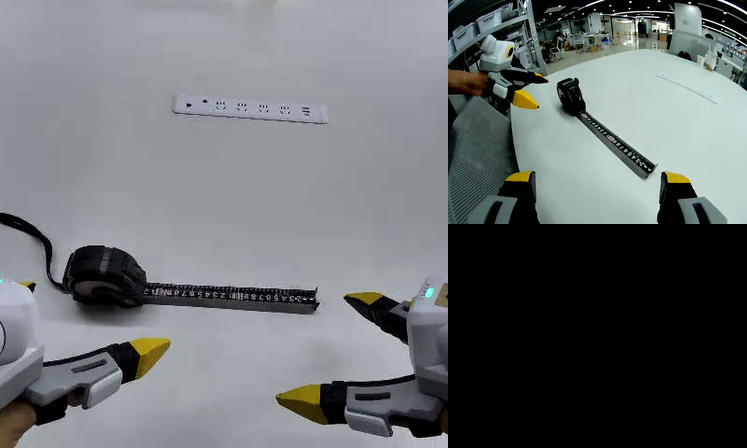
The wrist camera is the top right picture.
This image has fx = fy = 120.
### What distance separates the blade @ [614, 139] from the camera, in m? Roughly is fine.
I'd say 0.23 metres.

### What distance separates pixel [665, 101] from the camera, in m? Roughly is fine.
I'd say 0.31 metres.

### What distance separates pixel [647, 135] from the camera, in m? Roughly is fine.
I'd say 0.24 metres.

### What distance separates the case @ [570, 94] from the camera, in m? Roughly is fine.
I'd say 0.29 metres.

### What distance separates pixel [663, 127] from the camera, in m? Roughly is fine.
I'd say 0.24 metres.

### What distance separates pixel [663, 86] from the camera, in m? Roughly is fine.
I'd say 0.38 metres.

